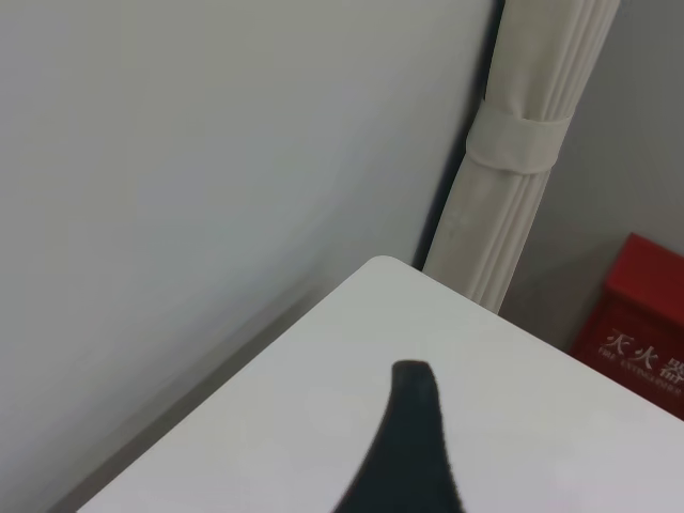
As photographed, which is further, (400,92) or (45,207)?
(400,92)

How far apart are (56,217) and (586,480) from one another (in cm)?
56.2

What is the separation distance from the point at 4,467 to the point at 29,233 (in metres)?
0.241

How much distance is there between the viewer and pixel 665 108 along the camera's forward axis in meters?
1.453

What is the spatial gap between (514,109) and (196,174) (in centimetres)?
72.6

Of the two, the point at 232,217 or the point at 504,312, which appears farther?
the point at 504,312

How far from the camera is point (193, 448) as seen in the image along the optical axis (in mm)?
637

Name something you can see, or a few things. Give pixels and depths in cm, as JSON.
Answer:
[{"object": "red box", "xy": [641, 331], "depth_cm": 148.2}, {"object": "tied curtain", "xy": [514, 192], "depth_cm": 122.0}]

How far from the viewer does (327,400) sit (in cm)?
70.4

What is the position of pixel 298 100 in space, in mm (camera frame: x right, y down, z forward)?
(-55, -180, 720)

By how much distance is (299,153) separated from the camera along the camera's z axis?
2.546 ft

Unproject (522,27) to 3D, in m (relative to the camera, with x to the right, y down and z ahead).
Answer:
(0.283, -0.390, 1.084)

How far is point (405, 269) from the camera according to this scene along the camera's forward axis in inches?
35.05

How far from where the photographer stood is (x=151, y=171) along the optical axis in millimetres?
573

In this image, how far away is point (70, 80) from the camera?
18.03 inches

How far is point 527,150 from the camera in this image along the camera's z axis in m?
1.190

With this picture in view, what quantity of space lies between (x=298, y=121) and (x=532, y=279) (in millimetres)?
1342
